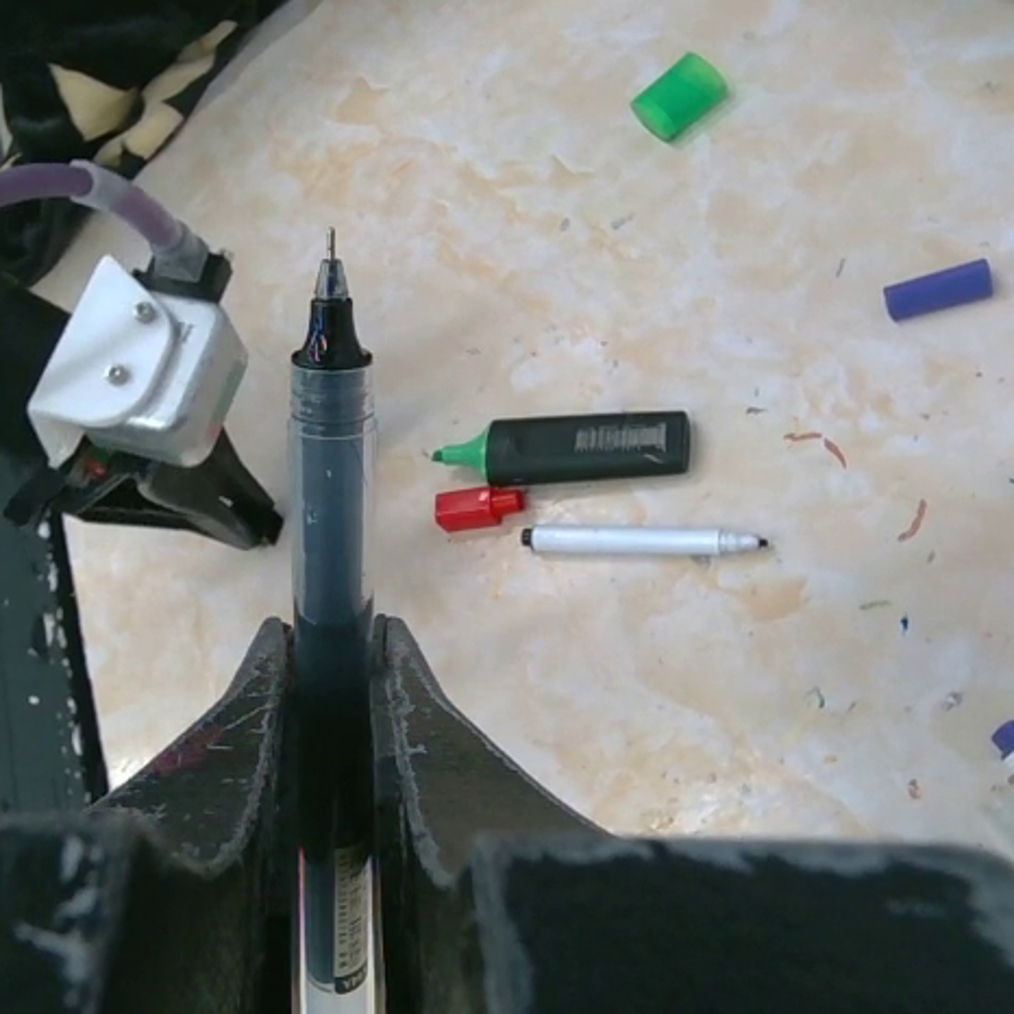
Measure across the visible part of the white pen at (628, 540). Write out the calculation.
Physical size ≈ 8.5 cm
Endpoints: (521, 539), (769, 543)
Size in the image = √((769 − 521)² + (543 − 539)²) = 248 px
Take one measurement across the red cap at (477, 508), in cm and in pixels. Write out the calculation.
Physical size ≈ 3.5 cm
Endpoints: (435, 514), (526, 502)
Size in the image = √((526 − 435)² + (514 − 502)²) = 92 px
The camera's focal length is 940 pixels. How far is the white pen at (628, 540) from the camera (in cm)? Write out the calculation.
Depth = focal length × physical size / size in the image = 940 × 8.5 / 248 = 32.2 cm
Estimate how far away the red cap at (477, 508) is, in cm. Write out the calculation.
Depth = focal length × physical size / size in the image = 940 × 3.5 / 92 = 35.8 cm
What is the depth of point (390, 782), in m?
0.09
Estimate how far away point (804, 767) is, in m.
0.28
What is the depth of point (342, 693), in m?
0.12
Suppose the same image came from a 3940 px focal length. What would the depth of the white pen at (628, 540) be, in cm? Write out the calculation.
Depth = focal length × physical size / size in the image = 3940 × 8.5 / 248 = 135.0 cm
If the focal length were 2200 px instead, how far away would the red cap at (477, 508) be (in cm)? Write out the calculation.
Depth = focal length × physical size / size in the image = 2200 × 3.5 / 92 = 83.7 cm
